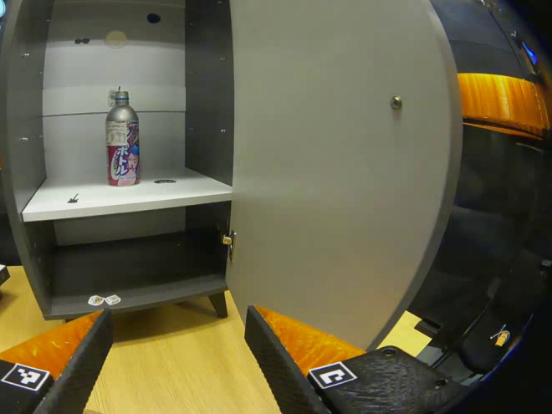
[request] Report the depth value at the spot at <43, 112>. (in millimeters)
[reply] 361 mm from the camera.
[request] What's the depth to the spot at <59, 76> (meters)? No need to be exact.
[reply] It's roughly 0.36 m from the lens.
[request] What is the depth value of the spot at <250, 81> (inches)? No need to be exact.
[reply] Roughly 14 in from the viewpoint.
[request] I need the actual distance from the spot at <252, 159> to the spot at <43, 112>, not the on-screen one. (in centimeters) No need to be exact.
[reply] Approximately 45 cm.
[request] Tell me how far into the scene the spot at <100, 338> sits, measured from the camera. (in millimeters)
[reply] The camera is 99 mm from the spot at <100, 338>.
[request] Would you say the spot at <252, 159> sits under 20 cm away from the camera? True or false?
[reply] False.
